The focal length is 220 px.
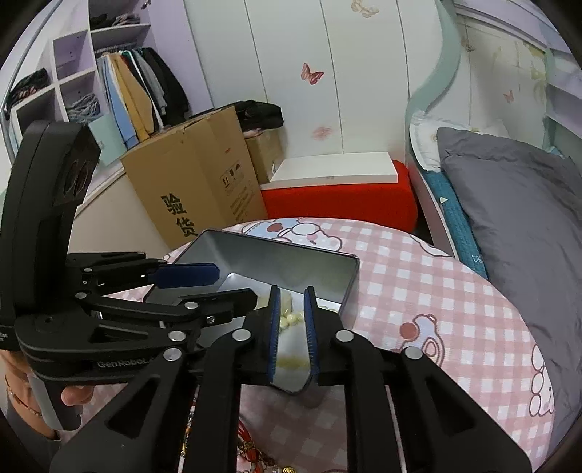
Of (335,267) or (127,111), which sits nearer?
(335,267)

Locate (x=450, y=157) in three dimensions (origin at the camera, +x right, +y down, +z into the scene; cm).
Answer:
(66.9, -33.1, 72.0)

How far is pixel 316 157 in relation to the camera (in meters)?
1.247

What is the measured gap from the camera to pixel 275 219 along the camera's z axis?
29.9 centimetres

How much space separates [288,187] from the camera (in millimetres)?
1101

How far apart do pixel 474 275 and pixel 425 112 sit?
1.140 m

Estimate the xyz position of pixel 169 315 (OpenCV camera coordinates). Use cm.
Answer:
(-5.4, 3.5, 8.6)

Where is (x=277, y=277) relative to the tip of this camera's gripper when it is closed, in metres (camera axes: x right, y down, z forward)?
(-0.013, 0.000, 0.072)

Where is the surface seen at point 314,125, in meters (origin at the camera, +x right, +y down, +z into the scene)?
(0.139, -0.624, 1.154)

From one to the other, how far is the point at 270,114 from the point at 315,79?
0.320m

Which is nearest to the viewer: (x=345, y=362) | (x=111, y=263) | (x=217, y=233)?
(x=345, y=362)

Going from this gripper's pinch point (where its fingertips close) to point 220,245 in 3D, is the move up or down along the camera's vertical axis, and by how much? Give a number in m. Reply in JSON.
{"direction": "up", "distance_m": 0.028}

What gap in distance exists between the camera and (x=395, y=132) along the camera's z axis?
1.064 metres

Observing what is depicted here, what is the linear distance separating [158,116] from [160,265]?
1147 mm

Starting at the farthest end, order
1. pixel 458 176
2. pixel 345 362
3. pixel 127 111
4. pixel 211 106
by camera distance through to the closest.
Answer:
pixel 211 106 → pixel 127 111 → pixel 458 176 → pixel 345 362

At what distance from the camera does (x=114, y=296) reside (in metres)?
0.249

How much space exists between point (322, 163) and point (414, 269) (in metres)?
1.068

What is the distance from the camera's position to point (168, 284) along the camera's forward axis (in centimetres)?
15.0

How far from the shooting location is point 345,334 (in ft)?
0.257

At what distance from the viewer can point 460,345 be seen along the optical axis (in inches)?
4.99

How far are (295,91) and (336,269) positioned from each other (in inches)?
47.14

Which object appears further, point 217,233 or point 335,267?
point 217,233

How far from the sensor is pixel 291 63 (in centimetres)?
92.8

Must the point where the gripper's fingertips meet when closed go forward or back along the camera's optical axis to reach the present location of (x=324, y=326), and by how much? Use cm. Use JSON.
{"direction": "back", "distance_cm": 4.3}

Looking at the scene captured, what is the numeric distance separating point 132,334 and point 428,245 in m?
0.260

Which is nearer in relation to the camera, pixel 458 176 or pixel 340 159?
pixel 458 176

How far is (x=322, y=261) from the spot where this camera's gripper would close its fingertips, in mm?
40
